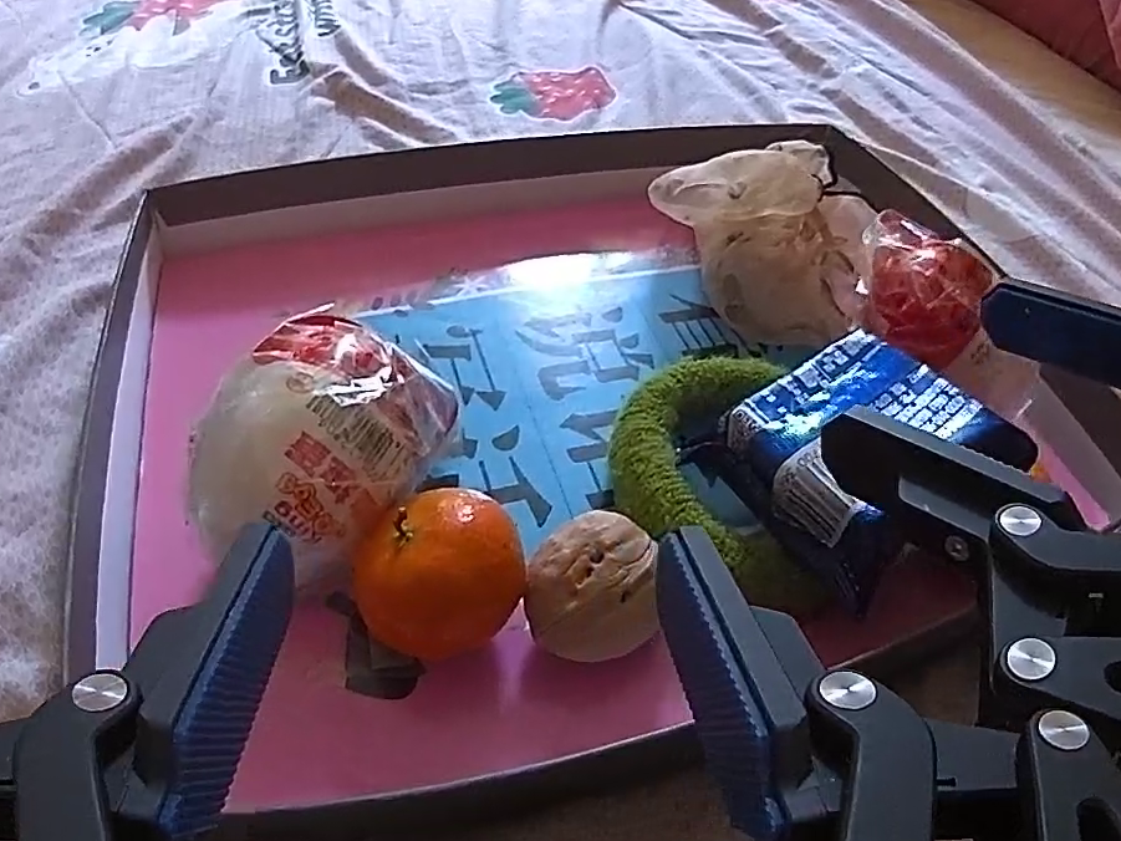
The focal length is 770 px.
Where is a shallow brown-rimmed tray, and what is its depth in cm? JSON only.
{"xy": [110, 422], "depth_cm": 19.3}
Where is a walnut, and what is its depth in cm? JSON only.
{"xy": [595, 586], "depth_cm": 15.2}
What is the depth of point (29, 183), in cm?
31.2
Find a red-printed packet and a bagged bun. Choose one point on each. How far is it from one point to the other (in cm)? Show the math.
Red-printed packet: at (925, 285), depth ≈ 19.1 cm
Bagged bun: at (321, 434), depth ≈ 15.9 cm
Gap in the image plane ≈ 16.3 cm
Depth gap = 19.1 − 15.9 = 3.2 cm
Straight-line distance = √(gap in the image plane² + depth gap²) = √(16.3² + 3.2²) = 16.6 cm
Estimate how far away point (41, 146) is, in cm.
33.7
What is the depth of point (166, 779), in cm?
6.5
